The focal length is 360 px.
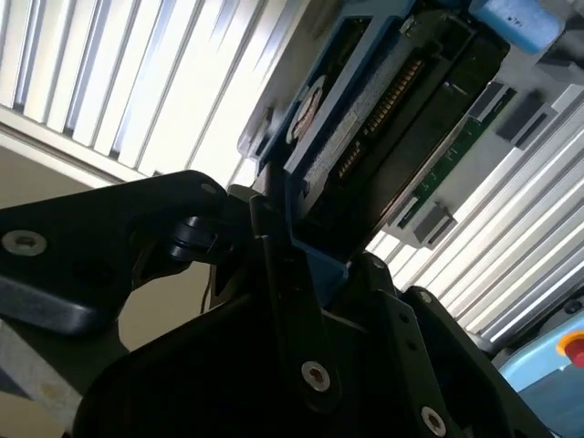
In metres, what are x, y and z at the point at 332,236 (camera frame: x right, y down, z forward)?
(0.015, 0.007, 0.129)

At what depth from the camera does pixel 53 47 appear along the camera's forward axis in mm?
274

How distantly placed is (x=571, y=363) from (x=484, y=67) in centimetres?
42.3

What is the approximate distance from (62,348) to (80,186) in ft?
1.043

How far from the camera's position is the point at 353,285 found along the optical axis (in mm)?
122

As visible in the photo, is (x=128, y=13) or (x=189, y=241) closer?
(x=189, y=241)

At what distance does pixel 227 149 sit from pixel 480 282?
297 mm

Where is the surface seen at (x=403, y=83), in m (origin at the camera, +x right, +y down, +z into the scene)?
(0.035, -0.042, 0.112)

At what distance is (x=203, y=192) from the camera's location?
10.7 centimetres

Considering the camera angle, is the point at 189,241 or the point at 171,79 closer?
the point at 189,241

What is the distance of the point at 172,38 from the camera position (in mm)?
269

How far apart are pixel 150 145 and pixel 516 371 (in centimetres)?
44.0

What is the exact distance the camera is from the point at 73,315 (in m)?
0.063

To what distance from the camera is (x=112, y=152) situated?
31.6 centimetres

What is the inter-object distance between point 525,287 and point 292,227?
36.9 cm

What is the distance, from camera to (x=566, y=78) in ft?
0.861

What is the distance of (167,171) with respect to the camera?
32.2 centimetres

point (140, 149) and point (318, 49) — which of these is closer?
point (318, 49)

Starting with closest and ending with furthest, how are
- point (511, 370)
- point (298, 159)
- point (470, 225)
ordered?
point (298, 159)
point (470, 225)
point (511, 370)

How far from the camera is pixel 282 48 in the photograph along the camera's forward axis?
0.270 meters

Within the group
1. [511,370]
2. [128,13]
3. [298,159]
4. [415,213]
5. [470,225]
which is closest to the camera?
[298,159]

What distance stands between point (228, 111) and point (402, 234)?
191mm

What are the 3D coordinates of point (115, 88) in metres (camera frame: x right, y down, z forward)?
(-0.141, -0.103, 0.288)
